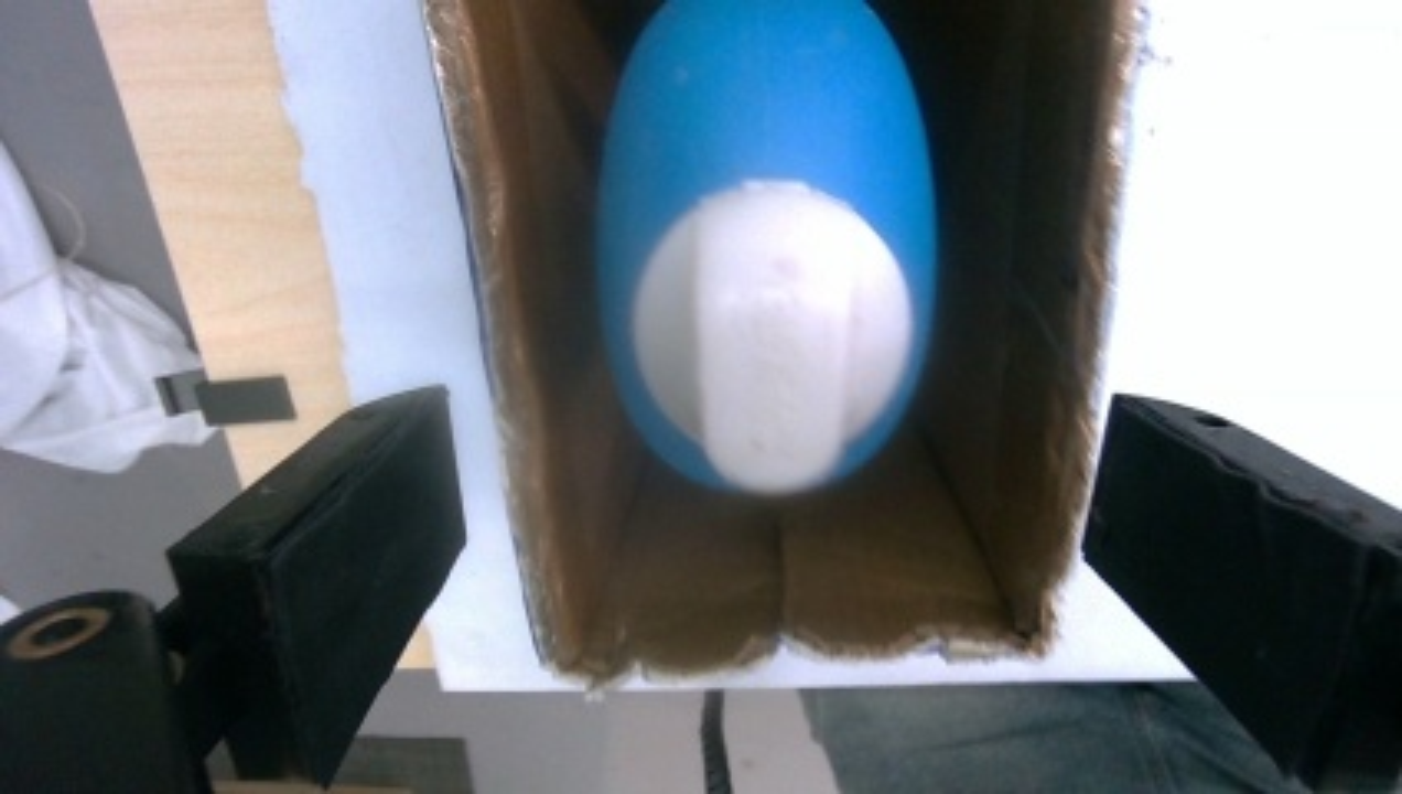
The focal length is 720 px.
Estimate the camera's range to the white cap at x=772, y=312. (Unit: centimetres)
about 7.8 centimetres
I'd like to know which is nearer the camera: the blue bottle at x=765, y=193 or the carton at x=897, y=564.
the blue bottle
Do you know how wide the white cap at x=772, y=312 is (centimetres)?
about 3.2 centimetres
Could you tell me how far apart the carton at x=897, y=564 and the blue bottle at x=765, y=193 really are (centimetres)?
about 9.7 centimetres
